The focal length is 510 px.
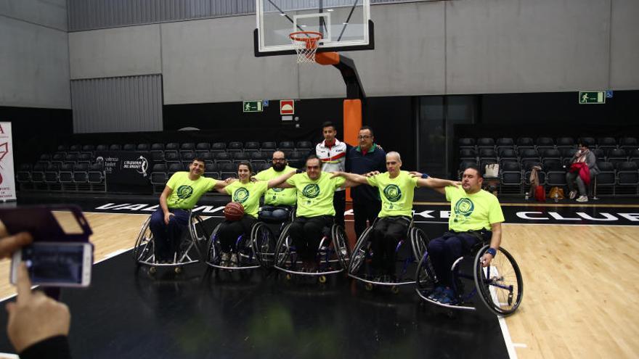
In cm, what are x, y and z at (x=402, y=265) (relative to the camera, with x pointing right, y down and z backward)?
(87, 89, -530)

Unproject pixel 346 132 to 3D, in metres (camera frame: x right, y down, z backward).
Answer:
(0.36, -0.62, -6.66)

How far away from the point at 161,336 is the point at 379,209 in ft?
8.39

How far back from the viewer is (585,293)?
425cm

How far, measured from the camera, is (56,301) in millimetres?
1253

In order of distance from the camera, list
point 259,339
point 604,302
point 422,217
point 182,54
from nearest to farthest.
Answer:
1. point 259,339
2. point 604,302
3. point 422,217
4. point 182,54

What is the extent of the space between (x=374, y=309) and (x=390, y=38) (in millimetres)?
9455

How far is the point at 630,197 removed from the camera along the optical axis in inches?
389

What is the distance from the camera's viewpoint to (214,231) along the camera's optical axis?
492cm

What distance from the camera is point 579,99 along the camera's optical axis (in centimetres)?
1154

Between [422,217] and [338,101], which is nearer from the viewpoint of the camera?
[422,217]

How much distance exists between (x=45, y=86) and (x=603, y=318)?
14040 millimetres

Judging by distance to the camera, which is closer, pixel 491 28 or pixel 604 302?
pixel 604 302

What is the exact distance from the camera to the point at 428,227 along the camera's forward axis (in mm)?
7117

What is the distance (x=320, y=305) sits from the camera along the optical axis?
404 centimetres

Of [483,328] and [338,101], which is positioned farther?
[338,101]

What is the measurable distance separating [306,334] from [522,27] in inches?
411

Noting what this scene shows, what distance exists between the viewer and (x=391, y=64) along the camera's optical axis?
12.2m

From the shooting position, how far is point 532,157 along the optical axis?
34.4 ft

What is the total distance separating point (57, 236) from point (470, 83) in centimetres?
1175

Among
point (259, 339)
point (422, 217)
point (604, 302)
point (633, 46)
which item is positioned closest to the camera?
point (259, 339)

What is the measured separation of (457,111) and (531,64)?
6.36 feet

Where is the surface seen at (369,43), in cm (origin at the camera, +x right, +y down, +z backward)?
(72, -194, -725)
